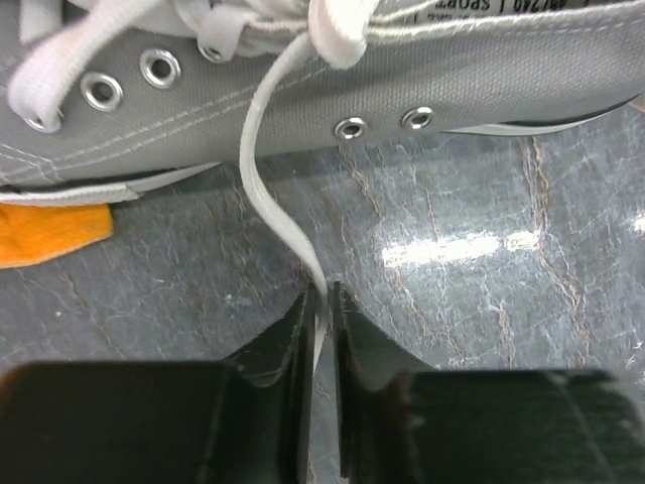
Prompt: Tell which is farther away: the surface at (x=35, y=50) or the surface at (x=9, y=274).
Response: surface at (x=9, y=274)

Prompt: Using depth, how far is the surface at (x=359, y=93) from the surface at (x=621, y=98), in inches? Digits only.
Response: 2.9

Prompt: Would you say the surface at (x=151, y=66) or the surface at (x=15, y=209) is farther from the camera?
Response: surface at (x=15, y=209)

